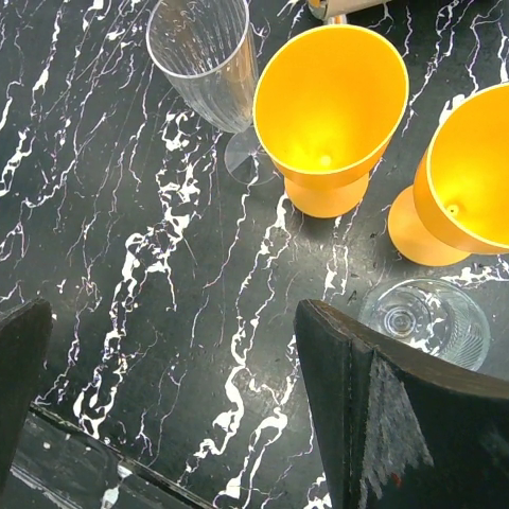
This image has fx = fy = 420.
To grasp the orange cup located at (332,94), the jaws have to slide right.
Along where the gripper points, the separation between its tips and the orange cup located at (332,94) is 18 centimeters.
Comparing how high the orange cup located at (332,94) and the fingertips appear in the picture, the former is higher.
